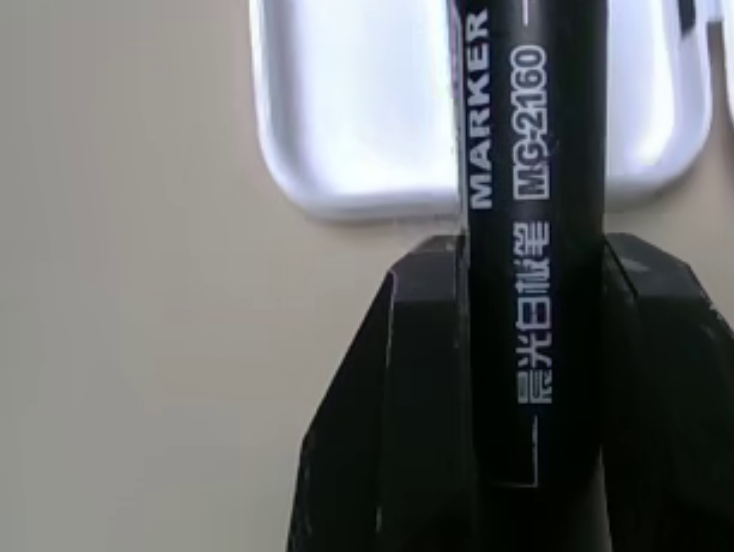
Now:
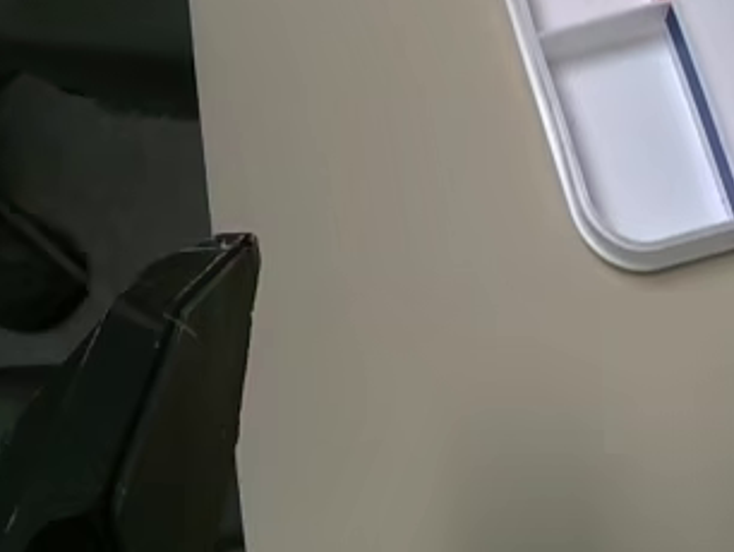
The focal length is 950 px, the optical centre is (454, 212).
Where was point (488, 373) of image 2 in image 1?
[111, 314]
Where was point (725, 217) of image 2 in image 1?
[452, 173]
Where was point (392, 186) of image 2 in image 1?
[30, 42]
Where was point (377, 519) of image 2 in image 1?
out of view
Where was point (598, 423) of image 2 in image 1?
[237, 399]
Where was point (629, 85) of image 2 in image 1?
out of view
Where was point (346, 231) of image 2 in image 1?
out of view
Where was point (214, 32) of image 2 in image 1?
out of view
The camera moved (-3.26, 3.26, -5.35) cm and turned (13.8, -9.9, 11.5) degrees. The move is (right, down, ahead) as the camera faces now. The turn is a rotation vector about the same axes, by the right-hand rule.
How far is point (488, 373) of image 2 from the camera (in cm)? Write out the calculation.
Same point in image 1: (111, 314)
Lens distortion: small
Corrected for the turn = (111, 314) rotated by (-13.8, 9.9, -11.5) degrees = (322, 598)
Parallax in y = 598 − 373 = 225 px
Pixels from centre = 598 − 212 = 386 px
Depth = (focal length × move down − pixels from centre × move ahead) ÷ parallax = (950 × 3.26 − 386 × (-5.35)) ÷ 225 = (3097 − (-2065.1)) ÷ 225 = 5162.1 ÷ 225 = 22.9 cm
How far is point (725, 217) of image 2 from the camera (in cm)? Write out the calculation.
Same point in image 1: (452, 173)
Lens distortion: small
Corrected for the turn = (452, 173) rotated by (-13.8, 9.9, -11.5) degrees = (635, 389)
Parallax in y = 389 − 217 = 172 px
Pixels from centre = 389 − 212 = 177 px
Depth = (focal length × move down − pixels from centre × move ahead) ÷ parallax = (950 × 3.26 − 177 × (-5.35)) ÷ 172 = (3097 − (-946.95)) ÷ 172 = 4043.95 ÷ 172 = 23.5 cm
